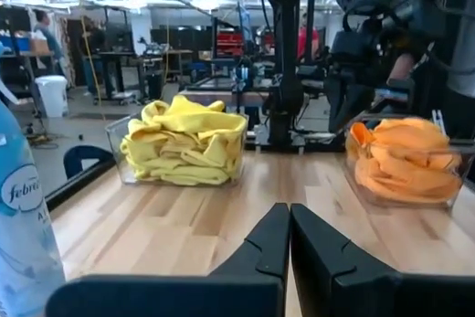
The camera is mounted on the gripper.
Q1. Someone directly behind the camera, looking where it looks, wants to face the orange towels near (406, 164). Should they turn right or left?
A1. right

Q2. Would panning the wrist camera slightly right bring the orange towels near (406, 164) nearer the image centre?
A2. yes

